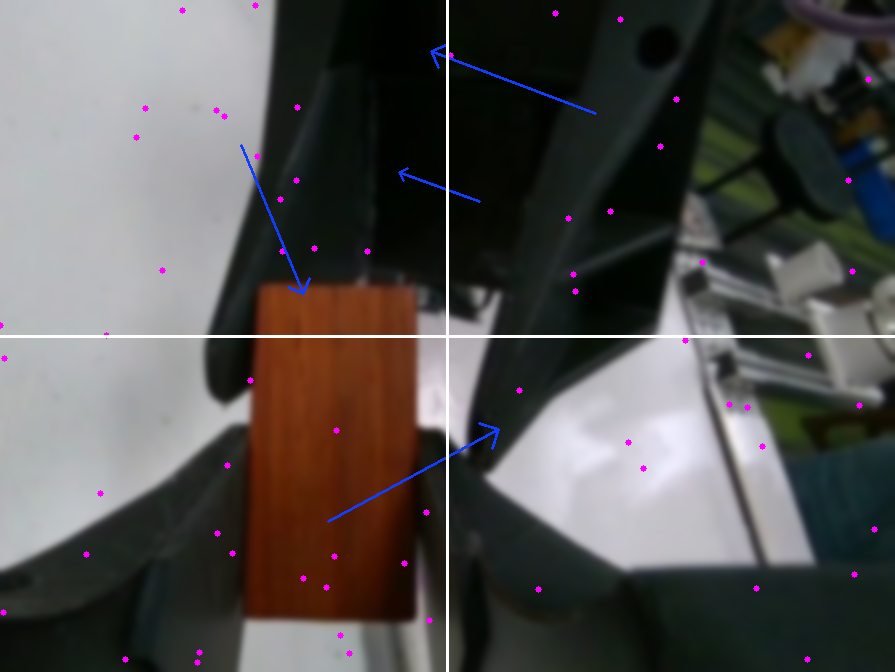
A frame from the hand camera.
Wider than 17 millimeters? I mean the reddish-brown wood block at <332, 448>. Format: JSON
{"estimate": true}
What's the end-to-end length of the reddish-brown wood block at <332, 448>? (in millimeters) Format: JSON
{"estimate_mm": 58}
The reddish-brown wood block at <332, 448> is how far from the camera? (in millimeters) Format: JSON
{"estimate_mm": 129}
